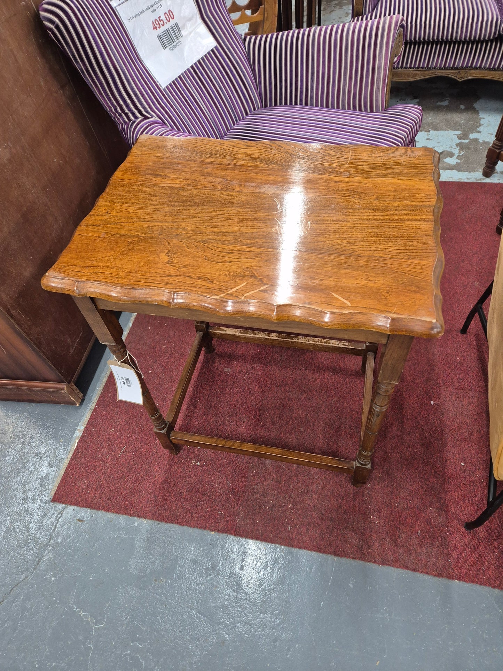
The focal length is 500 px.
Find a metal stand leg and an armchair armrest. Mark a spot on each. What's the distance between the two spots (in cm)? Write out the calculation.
Metal stand leg: at (478, 311), depth: about 124.9 cm
Armchair armrest: at (327, 65), depth: about 139.0 cm
Gap in the image plane: about 77.4 cm
Depth gap = 139.0 - 124.9 = 14.1 cm
Distance = sqrt(gap in the image plane^2 + depth gap^2) = sqrt(77.4^2 + 14.1^2) = 78.7 cm
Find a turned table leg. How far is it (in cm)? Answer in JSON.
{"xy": [122, 354], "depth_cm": 92.8}
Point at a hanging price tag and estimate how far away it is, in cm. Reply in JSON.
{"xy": [126, 382], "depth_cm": 94.6}
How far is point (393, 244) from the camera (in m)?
0.795
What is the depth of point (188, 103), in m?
1.317
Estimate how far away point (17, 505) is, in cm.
115.0
